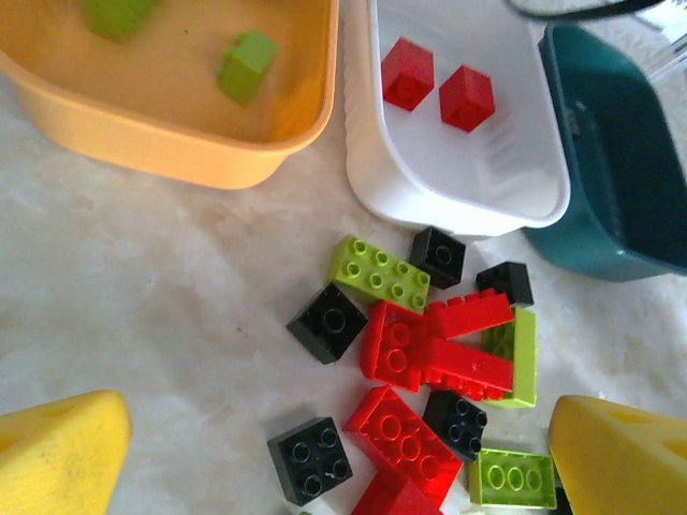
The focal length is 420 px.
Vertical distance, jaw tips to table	14.1 cm
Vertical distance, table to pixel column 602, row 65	5.2 cm
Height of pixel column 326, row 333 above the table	2.2 cm
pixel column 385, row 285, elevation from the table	1.9 cm
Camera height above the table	23.1 cm
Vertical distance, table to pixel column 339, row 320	2.2 cm
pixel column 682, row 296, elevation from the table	0.0 cm
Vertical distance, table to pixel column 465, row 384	2.0 cm
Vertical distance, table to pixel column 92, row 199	0.0 cm
